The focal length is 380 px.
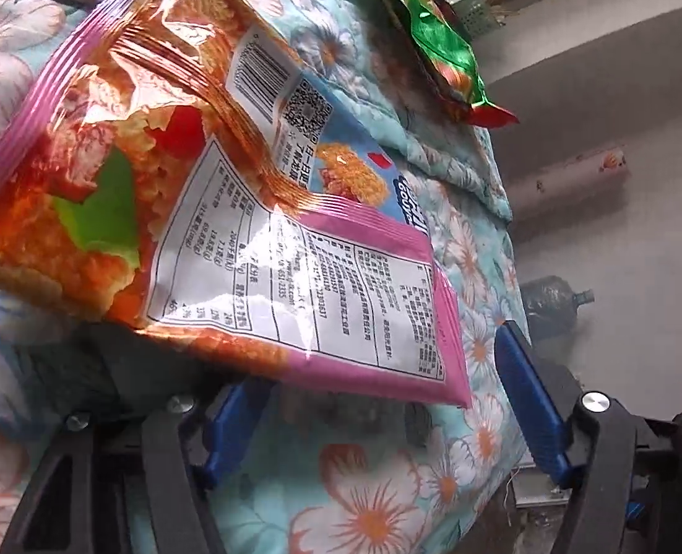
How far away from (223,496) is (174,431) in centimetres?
3.3

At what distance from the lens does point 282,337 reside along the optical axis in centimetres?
9.9

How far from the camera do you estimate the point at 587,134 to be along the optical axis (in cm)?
145.9

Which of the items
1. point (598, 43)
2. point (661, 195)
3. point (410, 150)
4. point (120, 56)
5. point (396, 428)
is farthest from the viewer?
point (661, 195)

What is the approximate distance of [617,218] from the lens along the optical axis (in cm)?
137.8

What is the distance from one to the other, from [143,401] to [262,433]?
0.041 m

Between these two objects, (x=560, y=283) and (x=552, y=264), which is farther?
(x=552, y=264)

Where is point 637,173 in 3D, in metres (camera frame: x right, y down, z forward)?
(1.350, -0.443, 1.303)

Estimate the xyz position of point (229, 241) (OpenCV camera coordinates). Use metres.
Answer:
(-0.032, -0.009, 0.105)

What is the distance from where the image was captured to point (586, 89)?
1211 millimetres

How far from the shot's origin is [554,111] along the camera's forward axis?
138.0cm

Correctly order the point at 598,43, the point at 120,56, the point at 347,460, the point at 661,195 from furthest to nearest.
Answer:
the point at 661,195
the point at 598,43
the point at 347,460
the point at 120,56

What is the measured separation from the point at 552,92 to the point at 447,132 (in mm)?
1372

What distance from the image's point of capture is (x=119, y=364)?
8.6cm

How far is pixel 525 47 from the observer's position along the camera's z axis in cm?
109.8

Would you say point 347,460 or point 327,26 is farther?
point 327,26

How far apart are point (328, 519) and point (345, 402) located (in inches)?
1.93

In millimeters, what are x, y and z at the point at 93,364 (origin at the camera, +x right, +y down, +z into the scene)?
(-63, 24, 80)

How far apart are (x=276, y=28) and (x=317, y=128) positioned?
0.057 metres

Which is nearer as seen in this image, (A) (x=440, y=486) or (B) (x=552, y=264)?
(A) (x=440, y=486)

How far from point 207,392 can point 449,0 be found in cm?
135.5

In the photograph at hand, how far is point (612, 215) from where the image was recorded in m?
1.392

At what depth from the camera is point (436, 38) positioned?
1.090 feet
